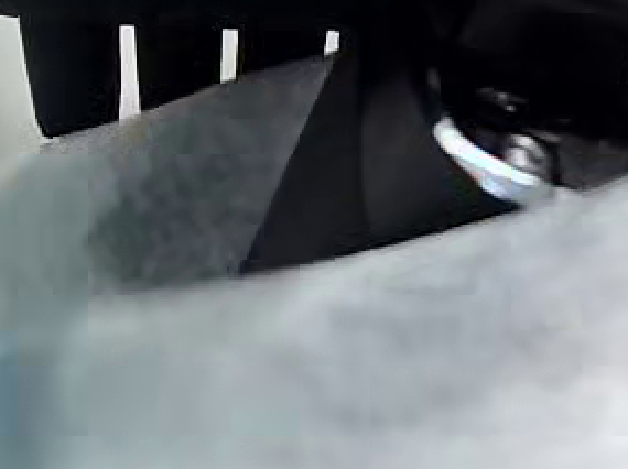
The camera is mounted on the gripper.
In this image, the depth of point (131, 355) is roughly 105 millimetres.
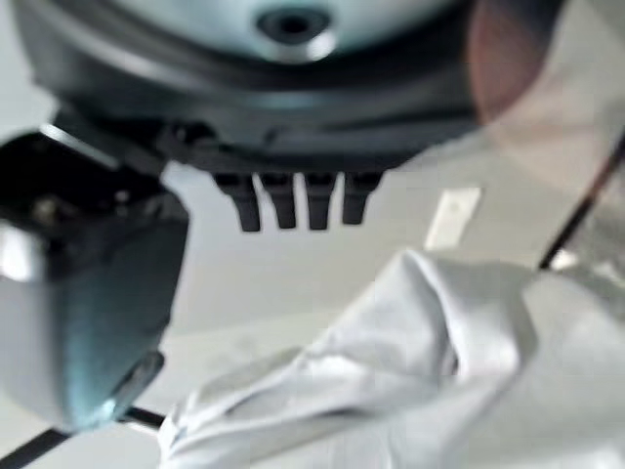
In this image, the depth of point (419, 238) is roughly 625 millimetres.
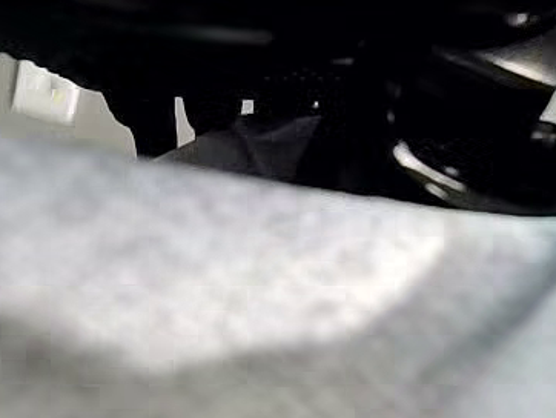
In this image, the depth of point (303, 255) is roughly 85 millimetres.
